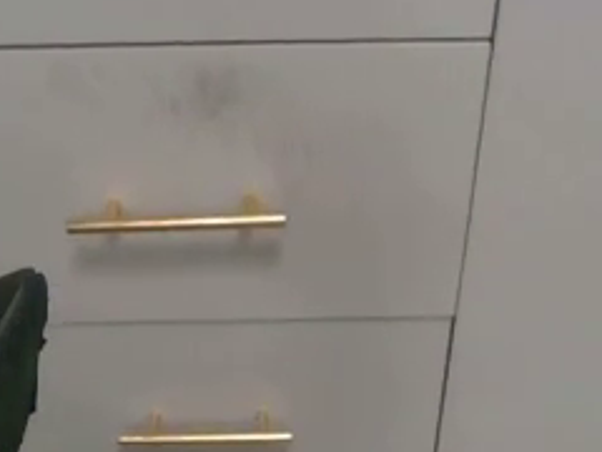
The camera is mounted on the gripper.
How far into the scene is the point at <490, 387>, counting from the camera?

28.7 inches from the camera.

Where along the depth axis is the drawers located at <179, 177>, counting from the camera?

Maybe 23.0 inches.

